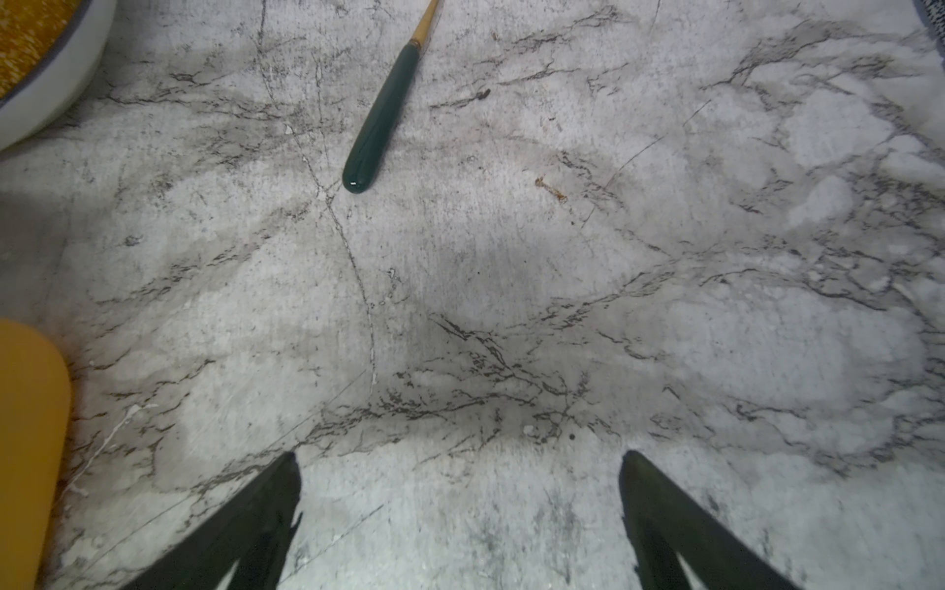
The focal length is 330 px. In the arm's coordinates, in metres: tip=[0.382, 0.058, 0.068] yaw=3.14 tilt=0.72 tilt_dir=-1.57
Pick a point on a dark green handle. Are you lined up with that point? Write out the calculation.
Dark green handle: pixel (362, 164)
Where the gripper would land if it went straight down: (462, 441)
Gap right in the picture ≈ -0.051 m
Gap up in the picture ≈ 0.123 m
Picture right, in the arm's axes = (cos(yaw), sin(yaw)) = (cos(3.14), sin(3.14)) = (-1.000, 0.002)
Picture up, in the arm's axes = (-sin(yaw), cos(yaw)) = (-0.002, -1.000)
Move = gap right × picture right + gap up × picture up = -0.051 × (-1.000, 0.002) + 0.123 × (-0.002, -1.000) = (0.051, -0.123) m
Target = tip + move = (0.382, 0.058) + (0.051, -0.123) = (0.433, -0.065) m
Length of the move = √(0.051² + (-0.123)²) = 0.133 m
Lined up (within 0.02 m)? 0.133 ≥ 0.02, so no
